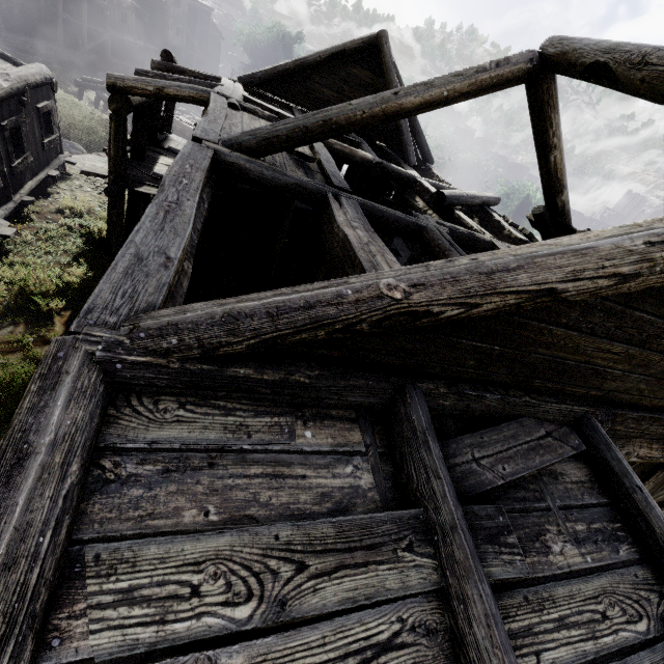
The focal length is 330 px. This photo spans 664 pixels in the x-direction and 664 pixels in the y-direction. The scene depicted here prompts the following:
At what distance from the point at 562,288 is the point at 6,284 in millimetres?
11471

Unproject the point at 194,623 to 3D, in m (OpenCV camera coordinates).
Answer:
(-0.60, 1.26, 1.44)

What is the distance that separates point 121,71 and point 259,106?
41.0 metres

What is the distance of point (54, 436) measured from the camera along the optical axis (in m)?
1.55

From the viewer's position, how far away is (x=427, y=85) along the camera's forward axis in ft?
17.1

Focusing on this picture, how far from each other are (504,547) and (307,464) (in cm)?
137

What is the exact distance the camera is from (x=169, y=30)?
41500 millimetres

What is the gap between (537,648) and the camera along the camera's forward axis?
195 centimetres

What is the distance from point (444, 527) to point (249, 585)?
1.16 meters

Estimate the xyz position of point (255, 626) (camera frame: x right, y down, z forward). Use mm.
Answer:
(-345, 1331, 1502)

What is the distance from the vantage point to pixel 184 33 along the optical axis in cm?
4312

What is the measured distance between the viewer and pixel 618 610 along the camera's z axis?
91.4 inches

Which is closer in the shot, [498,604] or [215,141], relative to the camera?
[498,604]

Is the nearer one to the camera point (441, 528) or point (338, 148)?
point (441, 528)

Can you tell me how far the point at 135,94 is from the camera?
827cm

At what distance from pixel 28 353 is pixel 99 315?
24.9 feet

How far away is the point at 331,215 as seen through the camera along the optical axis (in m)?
5.18

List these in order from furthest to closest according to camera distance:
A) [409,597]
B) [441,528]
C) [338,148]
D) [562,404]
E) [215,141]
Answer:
[338,148] → [215,141] → [562,404] → [441,528] → [409,597]

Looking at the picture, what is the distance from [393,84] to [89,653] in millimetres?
14858

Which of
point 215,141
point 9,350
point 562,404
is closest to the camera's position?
point 562,404

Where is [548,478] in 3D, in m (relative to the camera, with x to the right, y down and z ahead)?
(1.88, 1.27, 2.88)

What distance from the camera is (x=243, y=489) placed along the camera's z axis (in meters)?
1.87

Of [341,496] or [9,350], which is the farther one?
[9,350]
